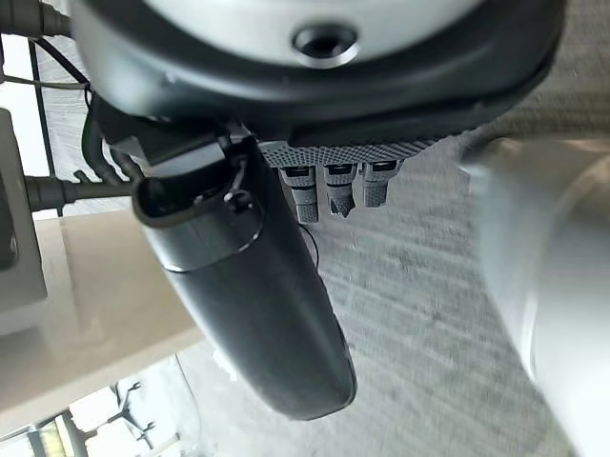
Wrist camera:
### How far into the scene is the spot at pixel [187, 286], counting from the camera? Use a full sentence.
Measured from the camera, the spot at pixel [187, 286] is 6.6cm away.

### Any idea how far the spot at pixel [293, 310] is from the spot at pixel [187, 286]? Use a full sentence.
The distance of the spot at pixel [293, 310] from the spot at pixel [187, 286] is about 2.7cm.

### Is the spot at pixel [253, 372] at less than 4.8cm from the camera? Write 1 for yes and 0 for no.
0

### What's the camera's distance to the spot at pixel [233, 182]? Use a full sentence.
The distance from the camera to the spot at pixel [233, 182] is 6.0cm.

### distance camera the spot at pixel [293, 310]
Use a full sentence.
The spot at pixel [293, 310] is at a depth of 7.5cm.

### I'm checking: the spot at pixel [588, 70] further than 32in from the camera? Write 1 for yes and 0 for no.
0

